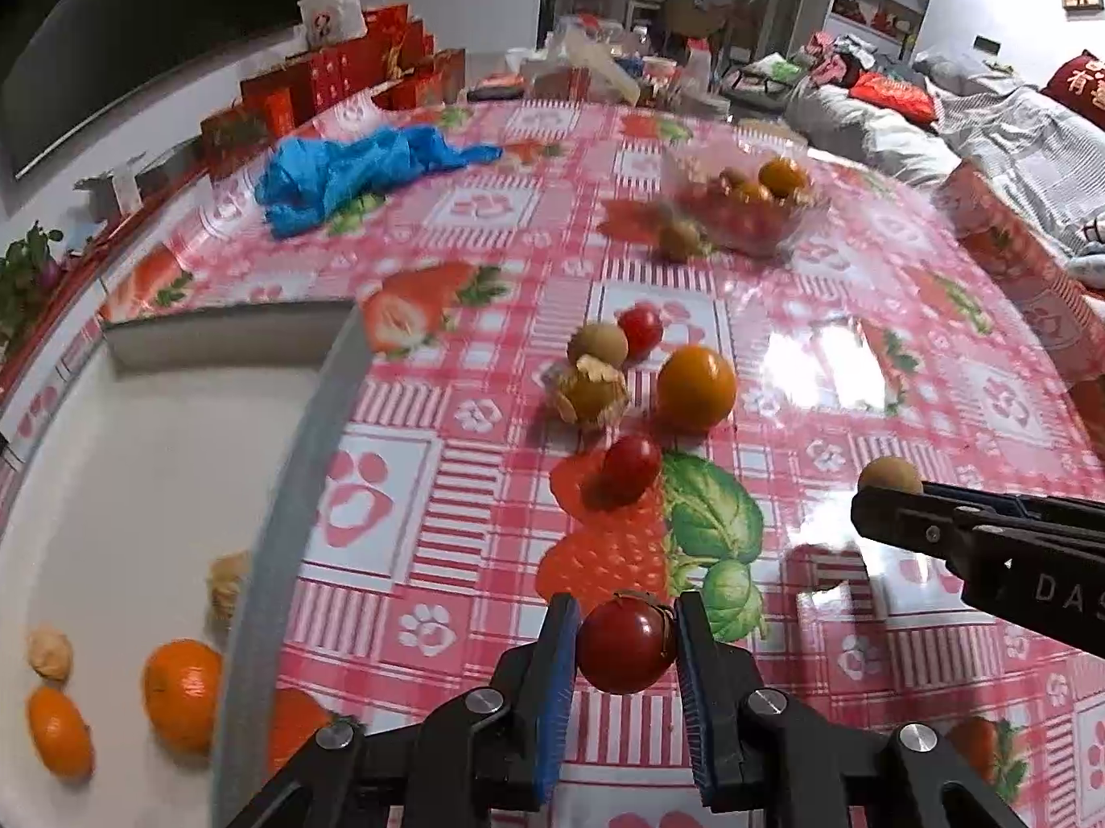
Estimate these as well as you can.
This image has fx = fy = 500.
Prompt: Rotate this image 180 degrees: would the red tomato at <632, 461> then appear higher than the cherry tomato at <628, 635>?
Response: No

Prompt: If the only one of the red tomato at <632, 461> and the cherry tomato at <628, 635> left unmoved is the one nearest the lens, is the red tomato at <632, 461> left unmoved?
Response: No

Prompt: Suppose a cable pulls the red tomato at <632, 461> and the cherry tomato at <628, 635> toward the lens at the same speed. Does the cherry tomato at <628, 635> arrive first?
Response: Yes

